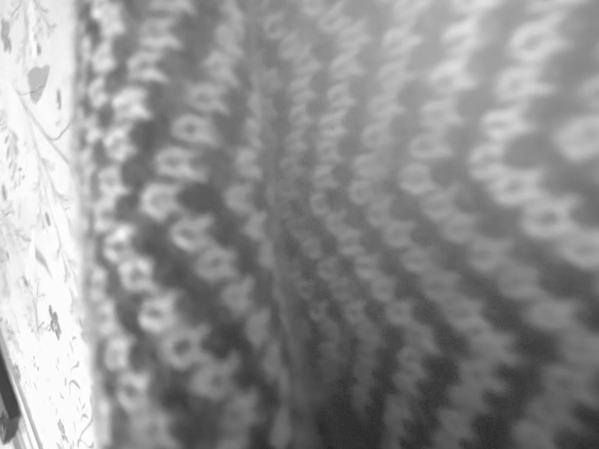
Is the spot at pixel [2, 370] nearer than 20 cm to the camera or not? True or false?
False.
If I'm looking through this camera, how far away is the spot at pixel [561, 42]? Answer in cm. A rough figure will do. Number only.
5
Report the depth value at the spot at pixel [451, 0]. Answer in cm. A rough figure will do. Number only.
6
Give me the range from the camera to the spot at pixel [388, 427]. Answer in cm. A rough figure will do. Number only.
9
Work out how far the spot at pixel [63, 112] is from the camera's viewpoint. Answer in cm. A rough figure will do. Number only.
18
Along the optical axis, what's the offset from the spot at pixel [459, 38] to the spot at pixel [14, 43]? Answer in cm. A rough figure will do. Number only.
14
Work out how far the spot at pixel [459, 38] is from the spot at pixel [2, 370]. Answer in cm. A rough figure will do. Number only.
42
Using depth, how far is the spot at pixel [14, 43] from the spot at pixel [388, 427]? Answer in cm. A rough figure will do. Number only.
25
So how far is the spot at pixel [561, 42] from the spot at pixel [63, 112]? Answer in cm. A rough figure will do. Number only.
19
